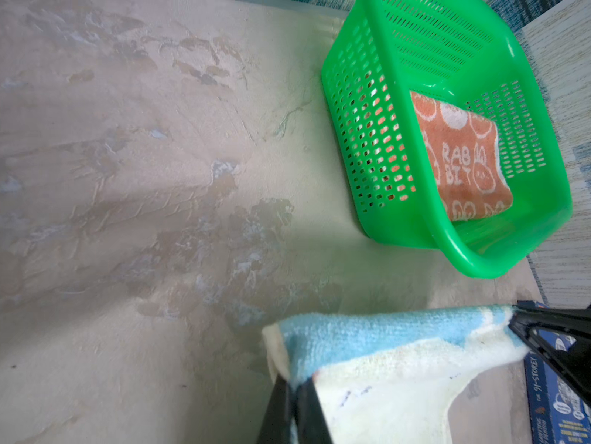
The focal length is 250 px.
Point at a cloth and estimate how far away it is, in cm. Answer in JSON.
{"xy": [460, 136], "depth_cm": 32.1}
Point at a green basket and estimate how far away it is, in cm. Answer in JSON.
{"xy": [443, 50], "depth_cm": 33.6}
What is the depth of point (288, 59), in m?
0.248
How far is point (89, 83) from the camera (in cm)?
15.4
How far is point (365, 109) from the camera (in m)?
0.203
